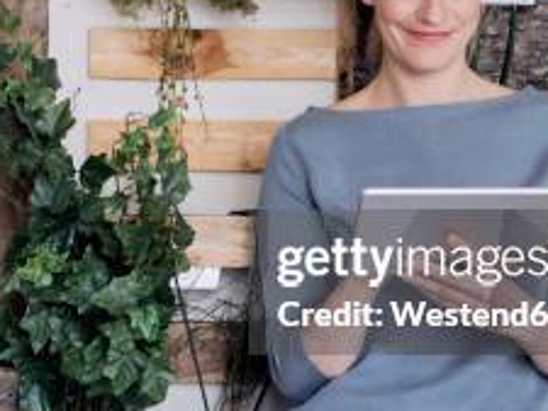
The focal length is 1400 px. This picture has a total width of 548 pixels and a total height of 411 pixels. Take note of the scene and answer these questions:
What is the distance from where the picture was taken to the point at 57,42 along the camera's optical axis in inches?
122

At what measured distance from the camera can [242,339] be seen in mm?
3119

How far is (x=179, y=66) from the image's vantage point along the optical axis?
3.10 meters

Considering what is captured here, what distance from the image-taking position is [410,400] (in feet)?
8.47

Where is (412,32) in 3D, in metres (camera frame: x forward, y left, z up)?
(2.68, -0.26, 0.33)

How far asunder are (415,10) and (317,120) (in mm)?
288

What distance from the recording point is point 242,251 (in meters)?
3.05

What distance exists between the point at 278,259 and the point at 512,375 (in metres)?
0.48

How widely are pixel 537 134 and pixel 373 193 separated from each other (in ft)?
1.07

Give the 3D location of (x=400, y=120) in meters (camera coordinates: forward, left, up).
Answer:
(2.71, -0.24, 0.16)

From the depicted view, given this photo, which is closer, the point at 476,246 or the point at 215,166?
the point at 476,246

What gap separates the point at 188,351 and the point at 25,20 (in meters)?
0.82

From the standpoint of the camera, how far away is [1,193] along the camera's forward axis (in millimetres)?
3098

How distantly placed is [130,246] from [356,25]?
0.73 meters

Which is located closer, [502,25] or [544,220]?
[544,220]

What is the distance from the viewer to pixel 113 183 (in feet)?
10.3

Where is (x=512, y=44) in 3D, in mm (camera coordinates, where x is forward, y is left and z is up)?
(3115, -516, 351)

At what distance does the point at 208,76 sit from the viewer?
10.3 ft

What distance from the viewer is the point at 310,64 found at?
3.15 metres

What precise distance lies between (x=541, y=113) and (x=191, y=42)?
818 millimetres
